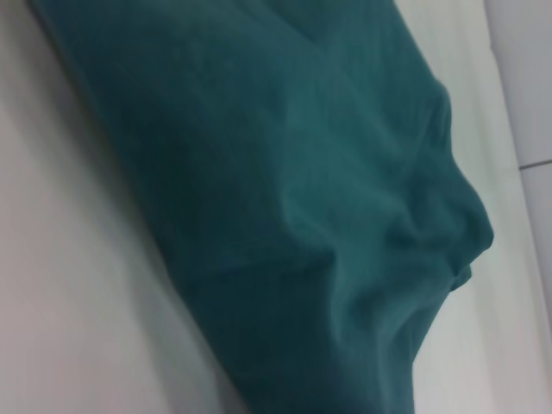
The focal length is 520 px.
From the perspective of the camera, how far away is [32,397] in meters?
0.143

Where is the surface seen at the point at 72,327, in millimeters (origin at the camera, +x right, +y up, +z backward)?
(-59, -35, -157)

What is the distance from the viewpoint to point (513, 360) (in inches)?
20.91

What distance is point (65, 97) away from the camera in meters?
0.172

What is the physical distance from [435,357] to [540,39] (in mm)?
599

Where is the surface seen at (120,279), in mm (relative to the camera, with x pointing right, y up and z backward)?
(-50, -23, -174)

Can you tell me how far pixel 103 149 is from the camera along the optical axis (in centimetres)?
18.0

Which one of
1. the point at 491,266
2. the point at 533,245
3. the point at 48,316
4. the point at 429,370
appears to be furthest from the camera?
the point at 533,245

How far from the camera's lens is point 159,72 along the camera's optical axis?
170mm

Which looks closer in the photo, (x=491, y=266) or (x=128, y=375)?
(x=128, y=375)

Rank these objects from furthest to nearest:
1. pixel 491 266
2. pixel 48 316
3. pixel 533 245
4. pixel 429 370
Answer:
pixel 533 245, pixel 491 266, pixel 429 370, pixel 48 316

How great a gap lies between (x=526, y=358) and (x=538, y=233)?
0.774 feet

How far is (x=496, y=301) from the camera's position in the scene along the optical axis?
0.525 meters

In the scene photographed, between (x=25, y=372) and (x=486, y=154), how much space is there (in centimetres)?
58.2

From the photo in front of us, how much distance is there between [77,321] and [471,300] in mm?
383

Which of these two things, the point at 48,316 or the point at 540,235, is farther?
the point at 540,235

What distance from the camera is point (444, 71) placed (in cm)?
54.3

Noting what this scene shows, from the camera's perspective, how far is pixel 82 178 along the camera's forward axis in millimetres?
171

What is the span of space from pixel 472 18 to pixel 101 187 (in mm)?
680

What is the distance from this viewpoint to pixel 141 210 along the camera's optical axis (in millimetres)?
188

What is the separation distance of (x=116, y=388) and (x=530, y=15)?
825 mm

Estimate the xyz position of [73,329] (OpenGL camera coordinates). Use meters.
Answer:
(-0.058, -0.035, -0.157)

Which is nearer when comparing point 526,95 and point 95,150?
point 95,150
